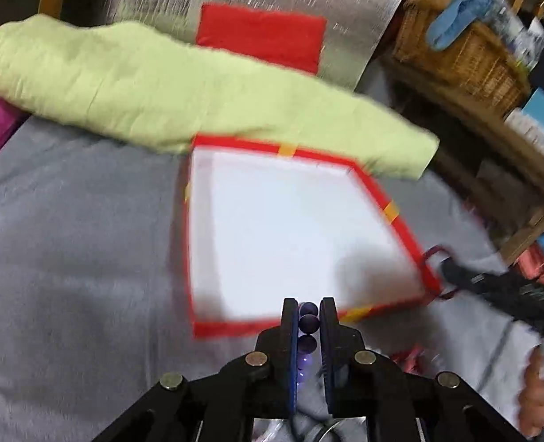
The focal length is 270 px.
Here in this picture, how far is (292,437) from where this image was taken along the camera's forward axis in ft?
0.488

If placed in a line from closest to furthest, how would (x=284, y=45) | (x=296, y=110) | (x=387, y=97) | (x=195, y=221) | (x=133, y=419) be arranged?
(x=133, y=419)
(x=195, y=221)
(x=296, y=110)
(x=284, y=45)
(x=387, y=97)

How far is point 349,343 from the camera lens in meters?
0.083

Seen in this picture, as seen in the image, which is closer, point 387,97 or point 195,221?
point 195,221

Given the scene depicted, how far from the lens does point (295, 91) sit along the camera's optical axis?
446 millimetres

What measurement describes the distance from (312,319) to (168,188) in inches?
9.91

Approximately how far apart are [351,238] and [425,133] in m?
0.365

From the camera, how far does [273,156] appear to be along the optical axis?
39.8 centimetres

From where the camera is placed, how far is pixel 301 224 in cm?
31.2

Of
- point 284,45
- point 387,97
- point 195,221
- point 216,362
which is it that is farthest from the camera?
point 387,97

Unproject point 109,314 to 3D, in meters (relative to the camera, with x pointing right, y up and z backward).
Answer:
(-0.134, -0.072, -0.182)

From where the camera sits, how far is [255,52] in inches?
28.21

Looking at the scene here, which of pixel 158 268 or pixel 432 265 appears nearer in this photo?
pixel 158 268

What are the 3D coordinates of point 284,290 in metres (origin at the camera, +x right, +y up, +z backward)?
(0.010, -0.063, -0.241)

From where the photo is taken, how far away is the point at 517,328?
11.51 inches

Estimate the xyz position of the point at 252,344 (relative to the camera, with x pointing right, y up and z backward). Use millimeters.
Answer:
(-18, -98, -200)

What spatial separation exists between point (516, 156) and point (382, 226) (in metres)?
0.429

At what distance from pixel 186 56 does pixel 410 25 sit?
675 millimetres

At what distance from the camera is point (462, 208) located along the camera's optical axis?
1.782ft

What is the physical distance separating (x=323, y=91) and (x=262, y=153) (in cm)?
21.0

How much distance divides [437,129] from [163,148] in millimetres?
1021

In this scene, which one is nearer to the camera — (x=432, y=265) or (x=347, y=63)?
(x=432, y=265)

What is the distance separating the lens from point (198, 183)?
0.318 meters
